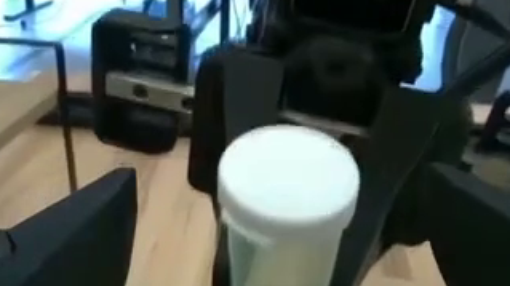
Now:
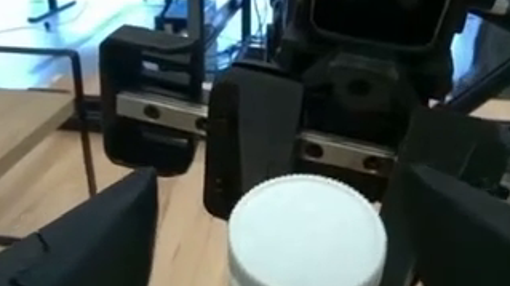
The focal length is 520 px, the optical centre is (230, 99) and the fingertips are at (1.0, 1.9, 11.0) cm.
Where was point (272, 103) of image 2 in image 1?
[255, 82]
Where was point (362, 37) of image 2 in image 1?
[338, 24]
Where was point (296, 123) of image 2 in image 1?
[277, 103]
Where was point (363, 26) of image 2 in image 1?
[342, 19]
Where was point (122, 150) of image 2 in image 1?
[110, 130]
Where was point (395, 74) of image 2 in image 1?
[369, 57]
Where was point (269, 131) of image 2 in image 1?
[251, 110]
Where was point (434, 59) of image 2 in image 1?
[404, 46]
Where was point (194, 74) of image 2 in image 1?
[180, 57]
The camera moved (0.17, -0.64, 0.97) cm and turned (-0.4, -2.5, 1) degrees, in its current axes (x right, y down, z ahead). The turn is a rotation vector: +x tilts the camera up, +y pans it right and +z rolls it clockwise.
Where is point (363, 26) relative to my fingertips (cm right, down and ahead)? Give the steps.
Match in image 1: (342, 19)
Lens distortion: small
With the camera's turn undone = (342, 19) rotated by (0.4, 2.5, -1) degrees = (365, 12)
Shift in y = 12 - 26 = -14 px
Pixels from centre = 12 - 99 = -87 px
Depth = (focal length * move down - pixels from centre * move ahead) / shift = (520 * (-0.64) - (-87) * 0.97) / (-14) = (-332.8 - (-84.39)) / (-14) = -248.41 / (-14) = 17.7 cm
Right of the camera = (x - centre x) * depth / focal length = (363 - 230) * 17.7 / 520 = 4.5 cm
Down from the camera = (y - centre y) * depth / focal length = (26 - 99) * 17.7 / 520 = -2.5 cm
From the fingertips = (right, down, depth) - fingertips = (4.5, -2.5, 17.7) - (1.0, 1.9, 11.0) = (3.5, -4.4, 6.7) cm
Would closing now pinch that exact spot? no
